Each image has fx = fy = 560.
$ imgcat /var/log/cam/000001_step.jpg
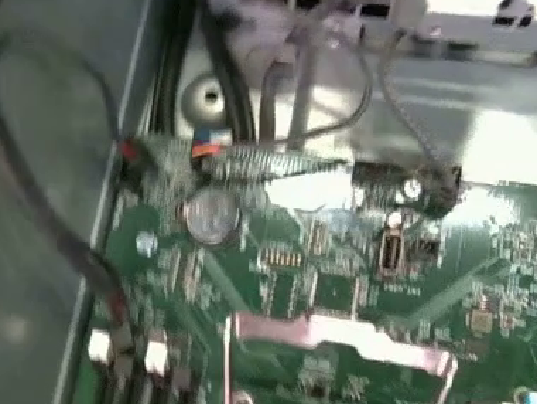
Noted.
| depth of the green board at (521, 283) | 19.8cm |
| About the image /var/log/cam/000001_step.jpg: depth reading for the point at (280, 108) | 23.8cm |
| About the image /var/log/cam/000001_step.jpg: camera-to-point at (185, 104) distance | 24.2cm |
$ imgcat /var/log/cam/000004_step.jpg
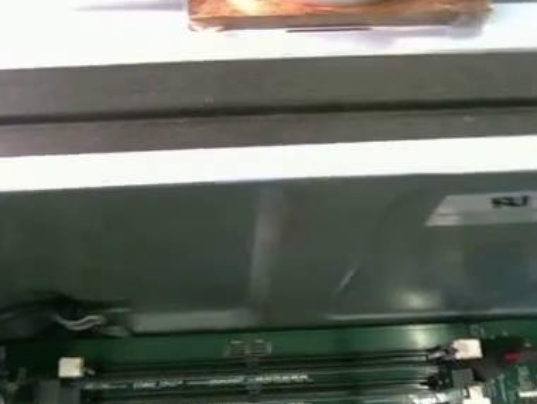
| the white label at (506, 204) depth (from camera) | 12.2cm |
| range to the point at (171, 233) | 12.7cm |
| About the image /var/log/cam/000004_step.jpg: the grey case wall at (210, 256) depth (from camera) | 14.3cm |
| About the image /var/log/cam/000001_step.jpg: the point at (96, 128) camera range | 20.0cm |
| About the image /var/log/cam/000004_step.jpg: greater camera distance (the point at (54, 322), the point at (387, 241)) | the point at (54, 322) |
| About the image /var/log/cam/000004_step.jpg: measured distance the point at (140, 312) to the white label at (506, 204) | 12.5cm |
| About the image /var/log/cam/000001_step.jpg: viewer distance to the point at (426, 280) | 20.0cm |
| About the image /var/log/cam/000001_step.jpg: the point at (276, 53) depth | 24.3cm |
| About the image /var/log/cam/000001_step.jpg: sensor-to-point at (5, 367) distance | 15.4cm |
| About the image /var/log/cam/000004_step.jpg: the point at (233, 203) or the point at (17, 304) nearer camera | the point at (233, 203) |
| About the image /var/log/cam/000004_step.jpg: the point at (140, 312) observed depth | 19.2cm |
